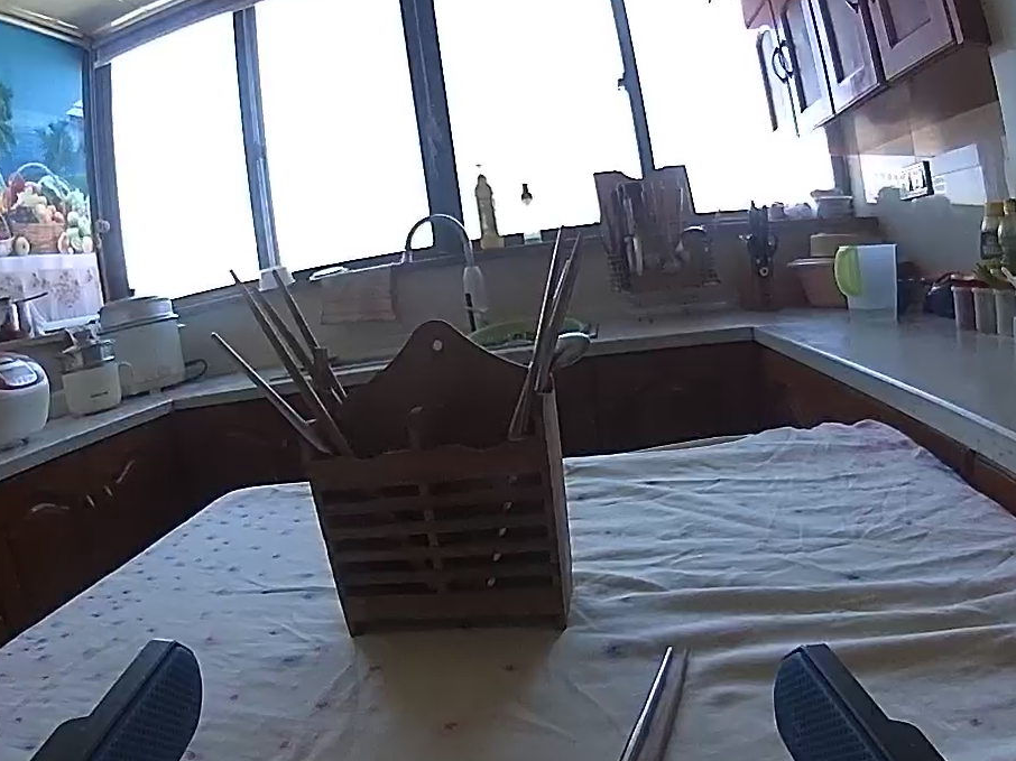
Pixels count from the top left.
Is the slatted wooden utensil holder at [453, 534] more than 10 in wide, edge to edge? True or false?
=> False
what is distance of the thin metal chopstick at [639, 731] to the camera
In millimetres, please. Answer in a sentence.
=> The thin metal chopstick at [639, 731] has a depth from the camera of 291 mm.
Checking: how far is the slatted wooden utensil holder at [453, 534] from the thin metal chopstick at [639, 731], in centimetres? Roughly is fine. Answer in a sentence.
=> Measured point to point, the slatted wooden utensil holder at [453, 534] and the thin metal chopstick at [639, 731] are 16 cm apart.
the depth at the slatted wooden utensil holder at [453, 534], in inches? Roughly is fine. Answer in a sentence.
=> In camera coordinates, the slatted wooden utensil holder at [453, 534] has a depth of 16 in.
